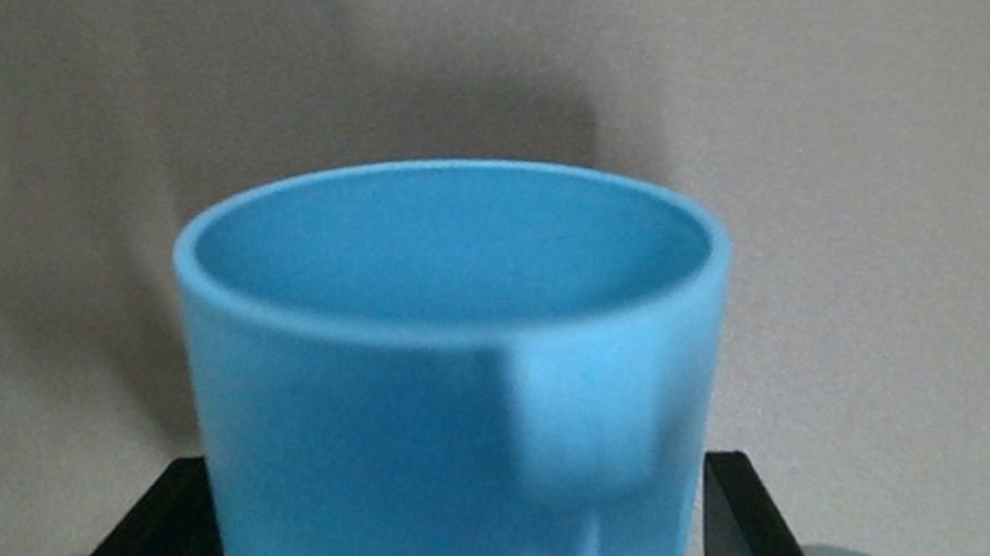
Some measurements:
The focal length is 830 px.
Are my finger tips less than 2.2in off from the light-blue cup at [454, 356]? no
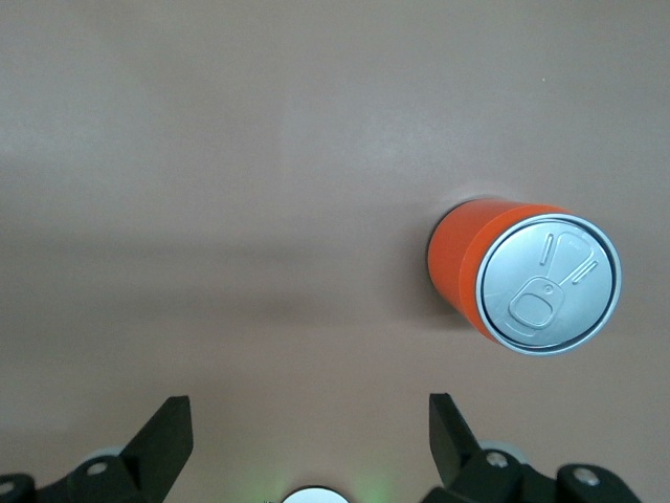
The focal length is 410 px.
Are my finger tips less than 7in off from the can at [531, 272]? no
